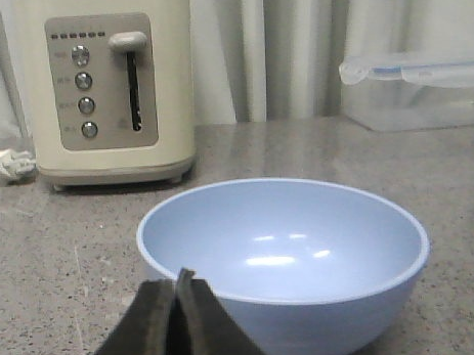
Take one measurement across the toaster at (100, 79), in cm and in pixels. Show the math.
True span: about 13.9 cm
Edge pixels: (25, 83), (190, 76)
Apparent span = sqrt((190 - 25)^2 + (83 - 76)^2) = 165 px
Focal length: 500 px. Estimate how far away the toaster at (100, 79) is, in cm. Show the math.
Depth = focal length * true span / apparent span = 500 * 13.9 / 165 = 42.1 cm
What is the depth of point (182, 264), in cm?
27.7
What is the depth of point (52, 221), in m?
0.409
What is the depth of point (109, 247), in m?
0.359
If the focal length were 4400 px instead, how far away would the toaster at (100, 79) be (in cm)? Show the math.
Depth = focal length * true span / apparent span = 4400 * 13.9 / 165 = 370.7 cm
